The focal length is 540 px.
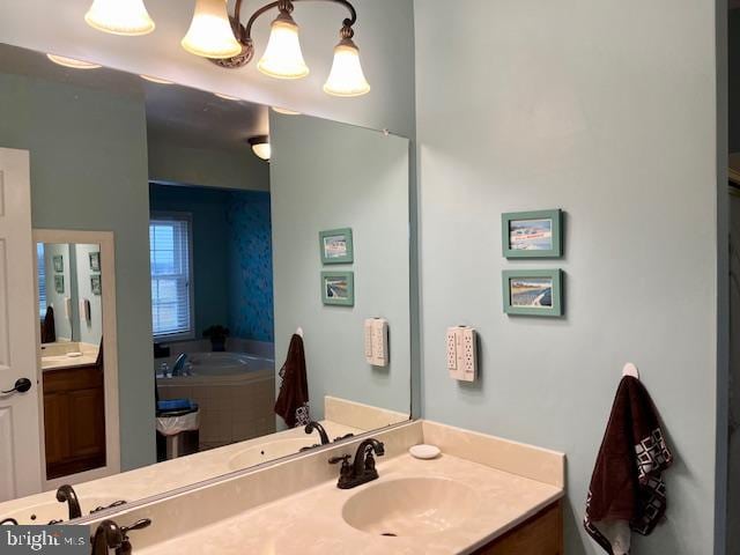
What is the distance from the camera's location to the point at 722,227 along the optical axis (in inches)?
55.0

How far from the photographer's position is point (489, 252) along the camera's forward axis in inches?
71.8

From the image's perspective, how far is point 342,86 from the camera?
5.64 ft

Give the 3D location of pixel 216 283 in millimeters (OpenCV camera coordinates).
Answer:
(-441, 18, 1562)

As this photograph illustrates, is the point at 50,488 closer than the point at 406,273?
Yes

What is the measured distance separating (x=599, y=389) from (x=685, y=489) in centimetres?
32

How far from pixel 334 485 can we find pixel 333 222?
2.86 feet

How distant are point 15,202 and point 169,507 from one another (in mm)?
797

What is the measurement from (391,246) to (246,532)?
1073 millimetres

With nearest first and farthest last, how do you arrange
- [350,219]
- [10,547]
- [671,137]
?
[10,547]
[671,137]
[350,219]

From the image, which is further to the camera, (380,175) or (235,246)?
(380,175)

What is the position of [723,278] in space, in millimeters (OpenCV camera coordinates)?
(914, 1, 1404)

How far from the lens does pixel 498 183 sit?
5.90ft

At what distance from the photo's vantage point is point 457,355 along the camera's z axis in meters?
1.90

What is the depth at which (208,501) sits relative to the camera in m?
1.42

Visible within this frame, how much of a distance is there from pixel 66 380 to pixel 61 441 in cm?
14

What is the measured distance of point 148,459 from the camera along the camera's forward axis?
4.60 ft

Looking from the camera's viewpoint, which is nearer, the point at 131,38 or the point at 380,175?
the point at 131,38

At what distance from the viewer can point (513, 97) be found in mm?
1757

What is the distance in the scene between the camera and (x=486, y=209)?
183 centimetres

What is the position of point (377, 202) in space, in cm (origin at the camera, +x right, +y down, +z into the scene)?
(3, -28, 203)

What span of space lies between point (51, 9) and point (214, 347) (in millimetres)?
910

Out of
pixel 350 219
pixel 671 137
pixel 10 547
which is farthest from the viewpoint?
pixel 350 219
